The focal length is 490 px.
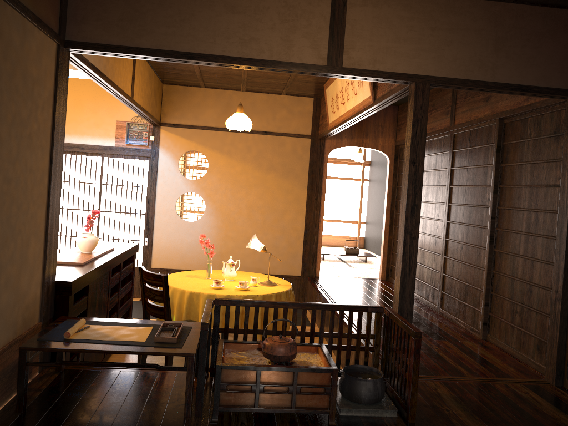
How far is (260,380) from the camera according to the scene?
2573 millimetres

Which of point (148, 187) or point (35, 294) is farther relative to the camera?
point (148, 187)

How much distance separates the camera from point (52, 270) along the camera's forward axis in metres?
3.12

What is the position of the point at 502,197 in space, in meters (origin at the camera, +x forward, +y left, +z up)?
(4.38, -1.95, 0.01)

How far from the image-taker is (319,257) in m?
7.18

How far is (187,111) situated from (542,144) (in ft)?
15.3

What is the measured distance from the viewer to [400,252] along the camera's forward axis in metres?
3.33

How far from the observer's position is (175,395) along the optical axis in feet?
9.26

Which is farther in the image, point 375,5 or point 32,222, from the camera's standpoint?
point 375,5

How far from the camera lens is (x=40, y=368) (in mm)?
3023

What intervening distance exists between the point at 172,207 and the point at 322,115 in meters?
2.48

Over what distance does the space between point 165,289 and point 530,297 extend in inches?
112

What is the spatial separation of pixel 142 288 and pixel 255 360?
161cm

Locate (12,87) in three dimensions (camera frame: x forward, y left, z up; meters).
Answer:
(2.43, 1.34, 0.55)

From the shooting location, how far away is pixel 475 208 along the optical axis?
4772mm

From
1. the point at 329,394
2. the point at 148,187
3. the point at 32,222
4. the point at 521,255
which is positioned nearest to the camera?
the point at 329,394

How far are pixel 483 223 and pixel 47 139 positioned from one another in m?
3.71

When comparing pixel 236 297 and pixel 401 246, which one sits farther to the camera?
pixel 236 297

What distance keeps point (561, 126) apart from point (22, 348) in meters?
3.79

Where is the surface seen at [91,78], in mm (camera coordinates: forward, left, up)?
(3922, 1537, 959)

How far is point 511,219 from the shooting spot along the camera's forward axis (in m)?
4.22

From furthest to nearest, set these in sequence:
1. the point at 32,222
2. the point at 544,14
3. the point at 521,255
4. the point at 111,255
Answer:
the point at 111,255, the point at 521,255, the point at 544,14, the point at 32,222

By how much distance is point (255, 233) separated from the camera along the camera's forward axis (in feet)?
23.2
